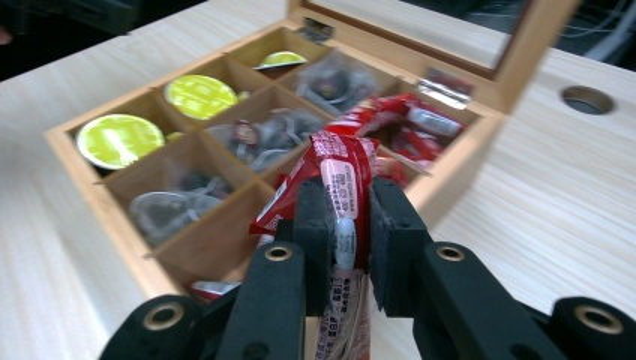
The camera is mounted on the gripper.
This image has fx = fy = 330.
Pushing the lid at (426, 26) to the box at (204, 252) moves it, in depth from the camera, closer
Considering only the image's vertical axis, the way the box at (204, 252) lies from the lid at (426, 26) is down.
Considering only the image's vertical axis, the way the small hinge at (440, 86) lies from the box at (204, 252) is up.
